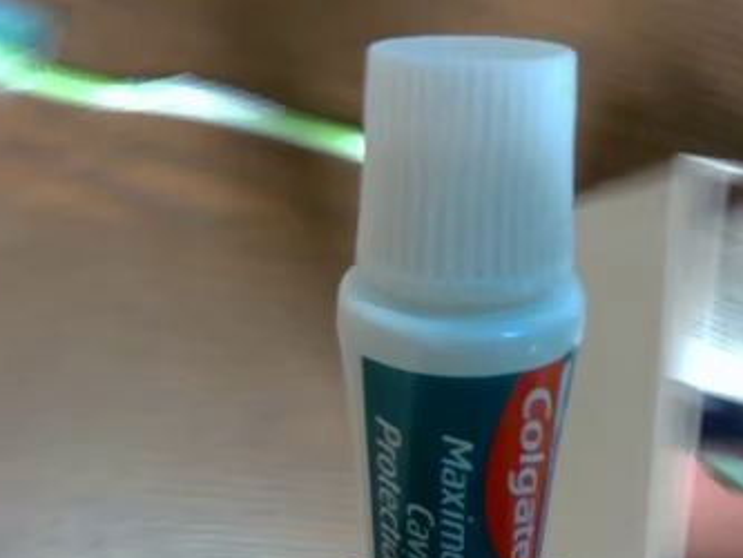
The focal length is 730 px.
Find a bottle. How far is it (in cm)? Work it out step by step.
Location: (460, 291)
Edges: (349, 391), (565, 391)
Span in pixels = 565 - 349 = 216 px
Actual span ~ 1.9 cm
Distance = focal length * actual span / span in pixels = 730 * 1.9 / 216 = 6.4 cm
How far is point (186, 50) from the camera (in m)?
0.253
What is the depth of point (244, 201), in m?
0.260
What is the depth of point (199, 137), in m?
0.255
